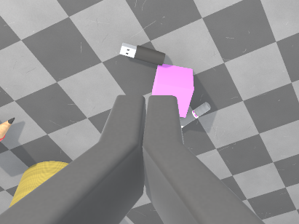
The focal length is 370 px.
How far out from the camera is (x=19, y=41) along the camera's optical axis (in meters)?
0.312

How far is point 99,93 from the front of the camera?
1.120 ft

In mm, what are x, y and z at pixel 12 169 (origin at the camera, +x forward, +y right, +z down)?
(413, -142, 60)

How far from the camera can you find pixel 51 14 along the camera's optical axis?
29.4 cm

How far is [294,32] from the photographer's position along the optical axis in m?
0.290

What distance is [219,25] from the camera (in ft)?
0.953

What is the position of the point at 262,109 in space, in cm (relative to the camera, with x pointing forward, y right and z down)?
(34.3, 10.7, -0.2)

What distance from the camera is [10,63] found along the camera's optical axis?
1.069 ft

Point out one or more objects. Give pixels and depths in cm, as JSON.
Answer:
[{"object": "cube", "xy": [174, 85], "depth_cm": 29.6}, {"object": "plug", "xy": [143, 54], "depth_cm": 30.1}]

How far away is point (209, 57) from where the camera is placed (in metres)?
0.310

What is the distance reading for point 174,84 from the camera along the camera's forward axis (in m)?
0.296
